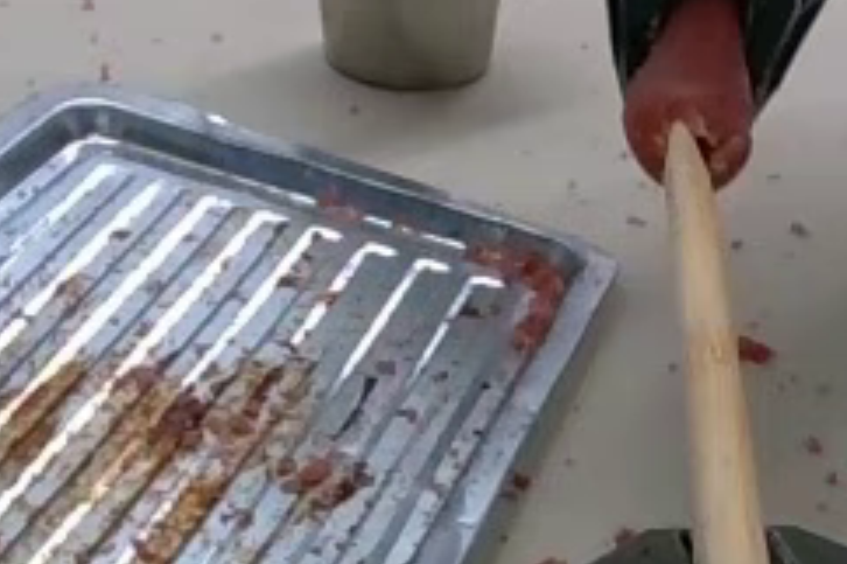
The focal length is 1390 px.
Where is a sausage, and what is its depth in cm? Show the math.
Pixel: (691, 82)
Edges: (642, 64), (743, 64)
Size in the image = 743 − 642 = 101 px
Real size ≈ 1.3 cm
Depth = focal length × real size ÷ size in the image = 1390 × 1.3 ÷ 101 = 17.9 cm
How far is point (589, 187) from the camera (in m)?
0.345
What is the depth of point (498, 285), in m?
0.301
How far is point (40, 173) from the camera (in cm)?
30.8
